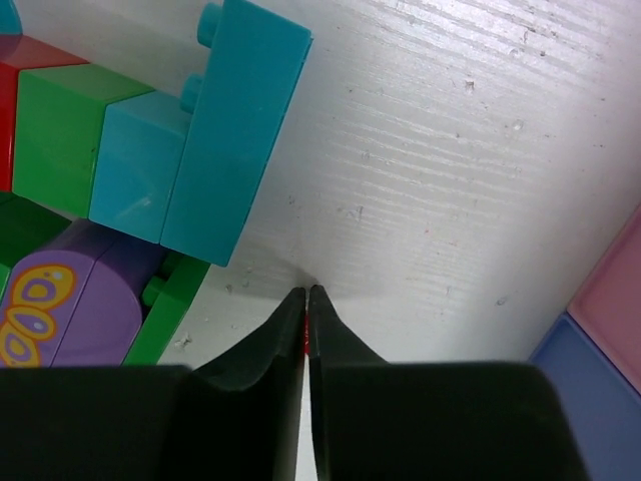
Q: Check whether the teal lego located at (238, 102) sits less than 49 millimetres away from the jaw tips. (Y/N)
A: N
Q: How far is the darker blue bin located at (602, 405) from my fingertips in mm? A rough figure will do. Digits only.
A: 105
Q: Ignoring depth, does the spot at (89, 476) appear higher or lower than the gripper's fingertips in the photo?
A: lower
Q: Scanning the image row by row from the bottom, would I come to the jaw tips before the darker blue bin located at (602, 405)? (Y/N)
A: N
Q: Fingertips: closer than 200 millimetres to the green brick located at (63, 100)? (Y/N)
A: Y
